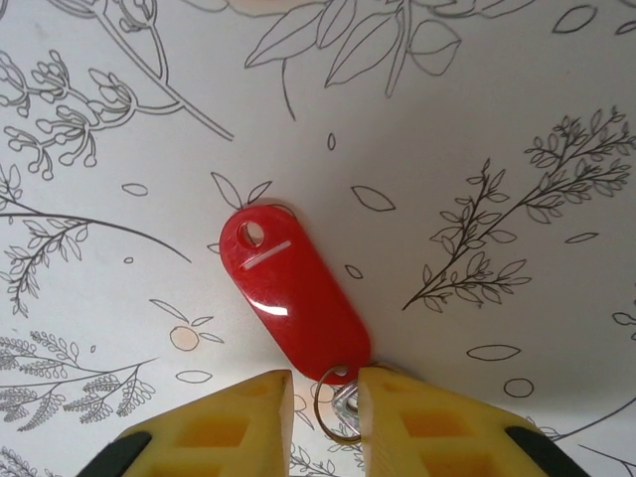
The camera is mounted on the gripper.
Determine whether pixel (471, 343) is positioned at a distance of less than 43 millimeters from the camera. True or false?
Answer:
False
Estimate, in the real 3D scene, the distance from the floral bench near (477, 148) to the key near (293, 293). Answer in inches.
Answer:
2.0 inches
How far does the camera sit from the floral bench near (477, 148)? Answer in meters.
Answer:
0.076 meters
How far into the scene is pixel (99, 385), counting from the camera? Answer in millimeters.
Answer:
118 millimeters
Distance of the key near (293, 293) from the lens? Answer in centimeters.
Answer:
9.3 centimeters
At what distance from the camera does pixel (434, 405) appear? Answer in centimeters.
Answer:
7.1 centimeters
